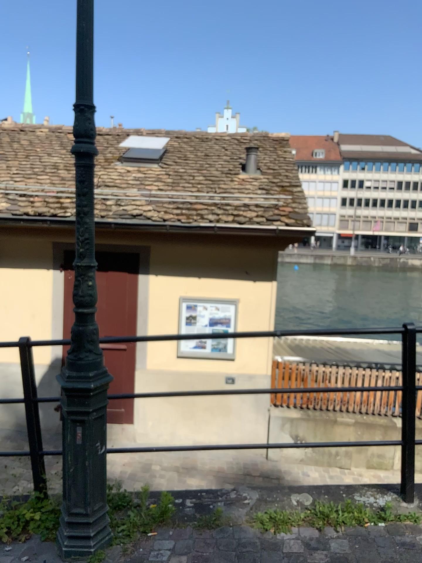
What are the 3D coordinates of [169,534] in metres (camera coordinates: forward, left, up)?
(2.38, 0.21, -1.27)

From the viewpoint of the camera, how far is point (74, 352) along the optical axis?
215 centimetres

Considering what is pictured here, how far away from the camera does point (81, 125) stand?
2.03 m

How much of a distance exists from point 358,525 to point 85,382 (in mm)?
1531

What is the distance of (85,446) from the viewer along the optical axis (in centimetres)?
220

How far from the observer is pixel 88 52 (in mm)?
1873

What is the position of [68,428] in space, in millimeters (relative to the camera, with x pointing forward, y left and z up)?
(2168, 656, -679)

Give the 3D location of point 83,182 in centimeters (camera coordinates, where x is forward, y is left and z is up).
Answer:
(202, 54, 41)

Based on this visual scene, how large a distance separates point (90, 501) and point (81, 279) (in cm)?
106

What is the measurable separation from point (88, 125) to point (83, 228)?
1.43 feet

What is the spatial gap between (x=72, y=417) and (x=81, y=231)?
0.85m

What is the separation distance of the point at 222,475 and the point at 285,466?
393mm

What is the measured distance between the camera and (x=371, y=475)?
2758 millimetres

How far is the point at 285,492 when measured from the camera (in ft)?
8.69

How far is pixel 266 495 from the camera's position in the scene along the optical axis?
8.66ft

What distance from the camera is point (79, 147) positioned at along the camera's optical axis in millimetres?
1963

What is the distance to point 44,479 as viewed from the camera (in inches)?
104
